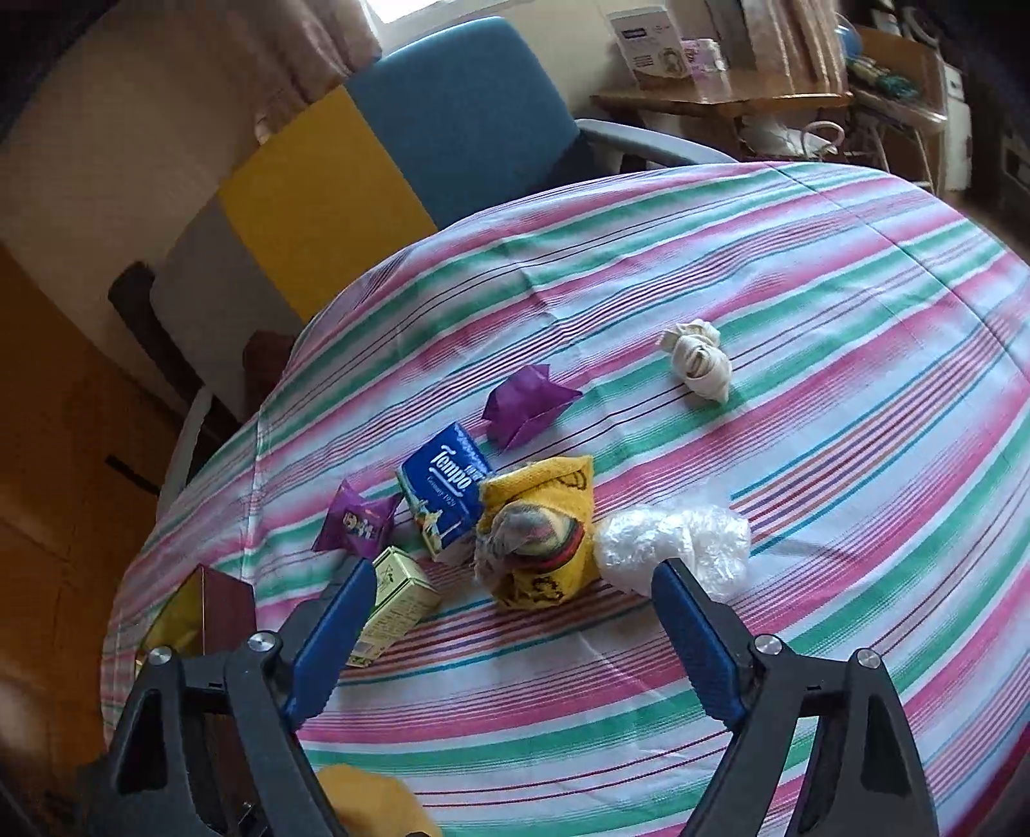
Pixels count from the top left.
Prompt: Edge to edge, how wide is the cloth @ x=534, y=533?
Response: 5.2cm

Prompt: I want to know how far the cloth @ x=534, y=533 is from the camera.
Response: 15.4cm

